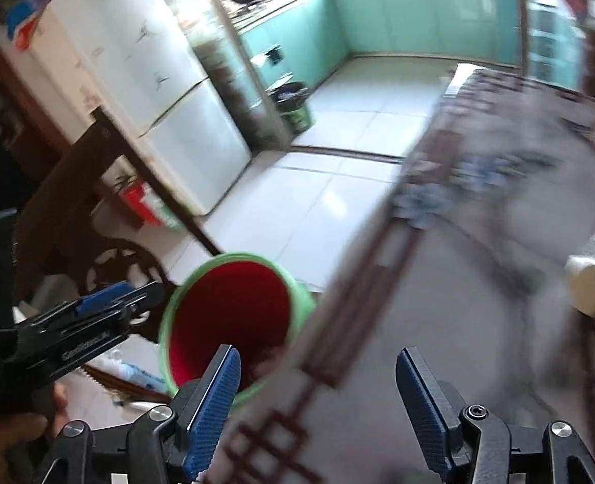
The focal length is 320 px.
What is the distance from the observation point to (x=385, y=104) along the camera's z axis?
1829mm

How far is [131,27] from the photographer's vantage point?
1.016 metres

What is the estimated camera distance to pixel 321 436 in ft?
0.715

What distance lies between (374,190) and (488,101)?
1015 mm

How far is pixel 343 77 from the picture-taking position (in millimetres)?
2275

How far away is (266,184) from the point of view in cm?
170.9

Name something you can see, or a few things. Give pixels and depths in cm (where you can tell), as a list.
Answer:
- patterned tablecloth [424,288]: 26.4 cm
- bucket [230,309]: 53.6 cm
- white fridge [158,99]: 127.7 cm
- white cup [593,282]

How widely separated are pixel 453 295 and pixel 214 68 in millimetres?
1777

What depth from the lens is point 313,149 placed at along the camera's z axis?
5.759 ft

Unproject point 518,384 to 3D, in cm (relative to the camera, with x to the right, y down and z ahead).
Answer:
(17.3, 10.9, 18.2)

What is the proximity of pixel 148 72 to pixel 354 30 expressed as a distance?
188.7cm

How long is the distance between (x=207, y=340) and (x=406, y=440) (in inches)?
16.25

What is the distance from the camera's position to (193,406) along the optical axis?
0.079 m

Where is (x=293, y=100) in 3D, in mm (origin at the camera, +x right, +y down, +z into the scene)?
(-33, -852, 1754)

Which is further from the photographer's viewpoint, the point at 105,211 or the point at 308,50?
the point at 105,211

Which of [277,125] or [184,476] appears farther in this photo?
[277,125]

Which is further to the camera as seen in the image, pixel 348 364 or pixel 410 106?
pixel 410 106

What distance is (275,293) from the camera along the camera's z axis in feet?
1.600
